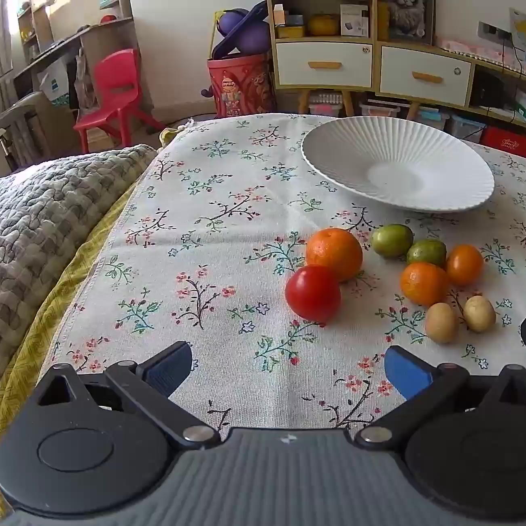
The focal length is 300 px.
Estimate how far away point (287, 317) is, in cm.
20.8
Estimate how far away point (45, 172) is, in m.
0.286
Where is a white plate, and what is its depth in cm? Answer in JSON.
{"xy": [401, 163], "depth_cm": 32.6}
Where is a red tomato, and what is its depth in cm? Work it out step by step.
Pixel: (312, 293)
Edge pixels: (291, 277), (338, 308)
Size in pixels = sqrt((338 - 291)^2 + (308 - 277)^2) = 56 px
True size ≈ 3.7 cm
Distance from the camera = focal length * true size / size in pixels = 300 * 3.7 / 56 = 19.8 cm
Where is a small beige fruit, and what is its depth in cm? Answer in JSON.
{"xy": [478, 309], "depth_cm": 18.0}
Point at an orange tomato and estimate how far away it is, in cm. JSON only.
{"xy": [464, 264], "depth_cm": 20.4}
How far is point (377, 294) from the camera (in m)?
0.216
